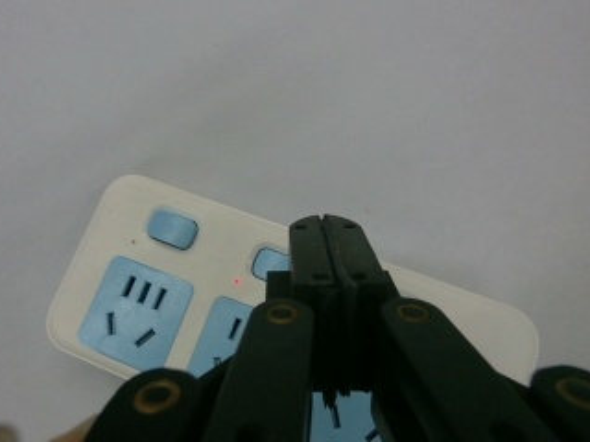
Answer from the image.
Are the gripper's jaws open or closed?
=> The gripper's jaws are closed together.
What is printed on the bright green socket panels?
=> The socket panels are light blue, not bright green, and no printing is visible on them.
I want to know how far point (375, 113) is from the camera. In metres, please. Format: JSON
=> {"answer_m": 0.186}
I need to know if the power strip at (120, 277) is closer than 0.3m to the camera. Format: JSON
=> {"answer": true}
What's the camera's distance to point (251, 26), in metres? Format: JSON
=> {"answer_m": 0.199}
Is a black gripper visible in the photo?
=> Yes, a black gripper is visible at the bottom of the photo.
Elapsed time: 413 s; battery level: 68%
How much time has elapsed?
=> 413 s
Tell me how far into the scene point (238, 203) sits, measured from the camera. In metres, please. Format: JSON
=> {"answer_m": 0.180}
